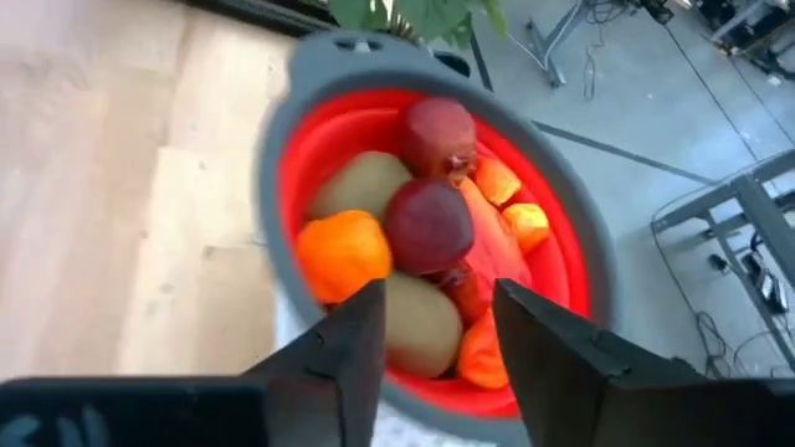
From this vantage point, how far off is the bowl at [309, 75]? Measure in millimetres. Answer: ~183 millimetres
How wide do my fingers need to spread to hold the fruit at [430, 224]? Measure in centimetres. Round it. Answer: ~4 centimetres
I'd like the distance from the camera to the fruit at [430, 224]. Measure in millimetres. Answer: ~182 millimetres
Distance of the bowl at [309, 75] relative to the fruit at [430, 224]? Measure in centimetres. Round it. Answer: ~9 centimetres
